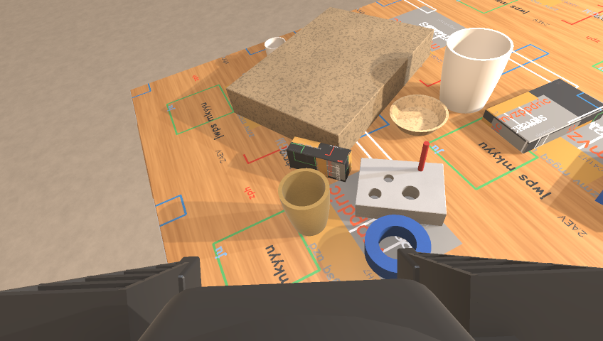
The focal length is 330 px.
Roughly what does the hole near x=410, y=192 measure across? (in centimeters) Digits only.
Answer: 1.6
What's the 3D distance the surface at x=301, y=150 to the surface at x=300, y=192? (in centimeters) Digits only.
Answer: 5.2
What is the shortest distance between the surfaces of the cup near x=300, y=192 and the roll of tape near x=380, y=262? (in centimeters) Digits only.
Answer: 3.8
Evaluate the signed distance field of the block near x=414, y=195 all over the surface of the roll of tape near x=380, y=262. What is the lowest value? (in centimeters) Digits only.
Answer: 0.5
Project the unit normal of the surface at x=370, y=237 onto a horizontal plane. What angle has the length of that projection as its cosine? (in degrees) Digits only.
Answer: 90
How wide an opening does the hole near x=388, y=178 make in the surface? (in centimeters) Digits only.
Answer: 1.0
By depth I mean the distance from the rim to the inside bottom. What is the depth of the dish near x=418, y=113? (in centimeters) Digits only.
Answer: 1.1
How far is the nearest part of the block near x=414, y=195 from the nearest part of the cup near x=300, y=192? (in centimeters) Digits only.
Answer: 2.4
